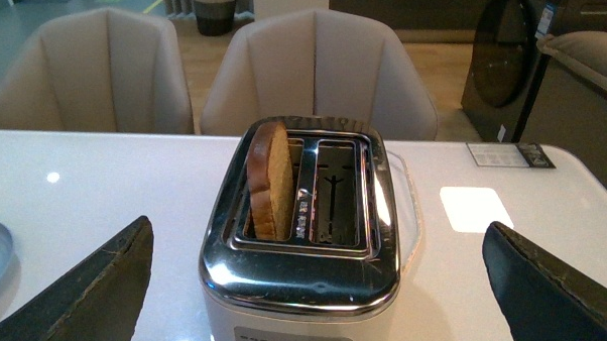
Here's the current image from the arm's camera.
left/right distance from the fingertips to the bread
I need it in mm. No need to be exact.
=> 21 left
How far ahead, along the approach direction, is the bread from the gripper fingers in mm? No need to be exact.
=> 204
